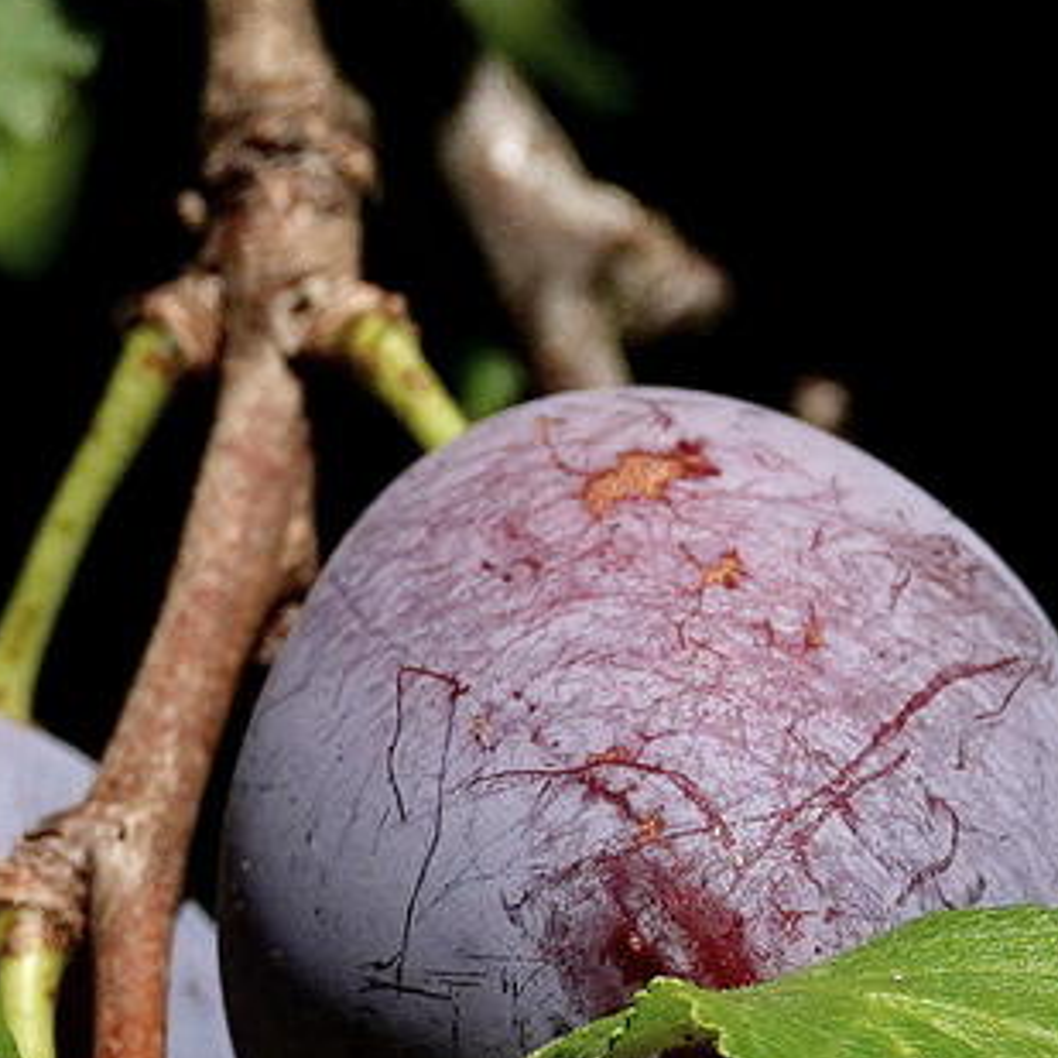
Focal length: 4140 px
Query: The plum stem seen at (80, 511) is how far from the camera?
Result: 21.6 cm
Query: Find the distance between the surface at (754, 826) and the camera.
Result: 16.7 cm
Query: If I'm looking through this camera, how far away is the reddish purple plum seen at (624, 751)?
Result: 16.9 cm
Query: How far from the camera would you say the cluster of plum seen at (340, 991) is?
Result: 17.5 cm
